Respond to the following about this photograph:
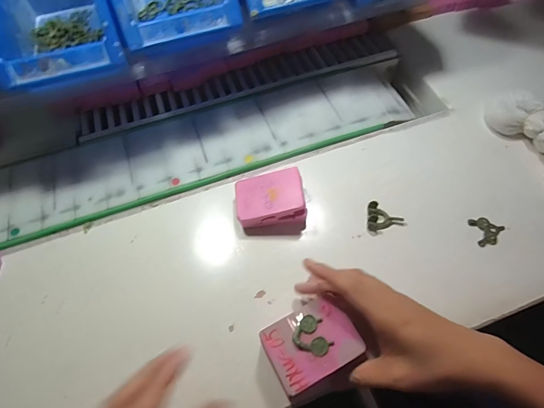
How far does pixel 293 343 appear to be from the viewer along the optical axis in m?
0.30

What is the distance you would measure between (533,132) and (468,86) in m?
0.12

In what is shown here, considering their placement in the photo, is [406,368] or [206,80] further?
[206,80]

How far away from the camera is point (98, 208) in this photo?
0.41 metres

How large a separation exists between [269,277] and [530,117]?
0.38 meters

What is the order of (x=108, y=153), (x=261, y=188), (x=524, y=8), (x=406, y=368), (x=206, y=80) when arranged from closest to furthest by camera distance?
(x=406, y=368) → (x=261, y=188) → (x=108, y=153) → (x=206, y=80) → (x=524, y=8)

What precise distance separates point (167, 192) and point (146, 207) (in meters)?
0.03

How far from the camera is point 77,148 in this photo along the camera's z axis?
1.522ft

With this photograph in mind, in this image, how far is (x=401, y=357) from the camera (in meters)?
0.27

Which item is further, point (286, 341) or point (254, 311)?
point (254, 311)

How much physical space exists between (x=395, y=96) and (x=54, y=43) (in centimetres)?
44.5

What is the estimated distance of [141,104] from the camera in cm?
50.0

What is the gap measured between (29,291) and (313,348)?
30.9cm

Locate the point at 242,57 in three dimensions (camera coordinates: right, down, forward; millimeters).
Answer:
(-47, -230, 533)

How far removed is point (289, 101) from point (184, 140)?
0.16m

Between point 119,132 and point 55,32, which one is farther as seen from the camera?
point 119,132

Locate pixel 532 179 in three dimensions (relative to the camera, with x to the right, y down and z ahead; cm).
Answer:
(32.0, -3.1, 41.7)

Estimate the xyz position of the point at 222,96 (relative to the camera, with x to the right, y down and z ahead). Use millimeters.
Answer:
(-74, -162, 508)

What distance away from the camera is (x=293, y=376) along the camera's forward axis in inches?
11.17

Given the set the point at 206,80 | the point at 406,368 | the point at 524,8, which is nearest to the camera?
the point at 406,368

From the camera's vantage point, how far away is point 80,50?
0.34 metres

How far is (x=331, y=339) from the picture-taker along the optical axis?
29.6cm

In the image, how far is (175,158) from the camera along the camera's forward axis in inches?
17.35
